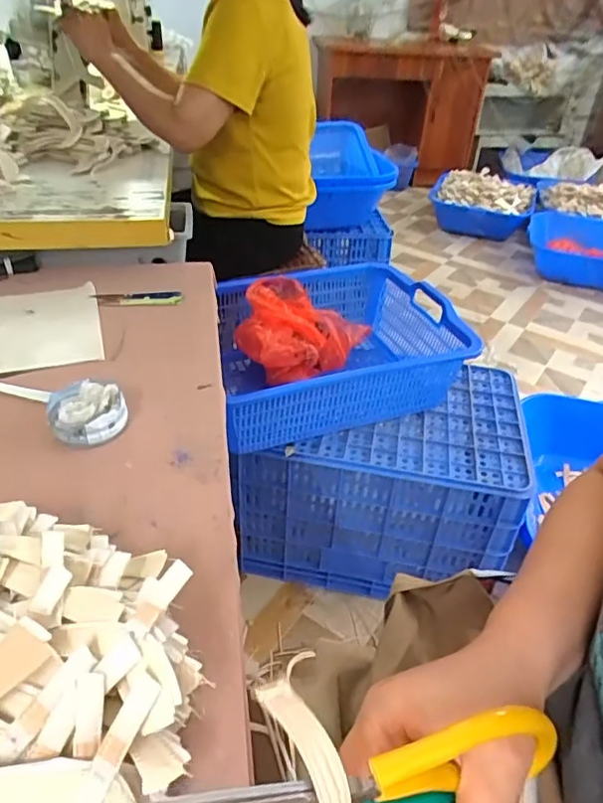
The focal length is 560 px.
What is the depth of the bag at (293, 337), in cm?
112.4
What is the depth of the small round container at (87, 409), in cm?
54.1
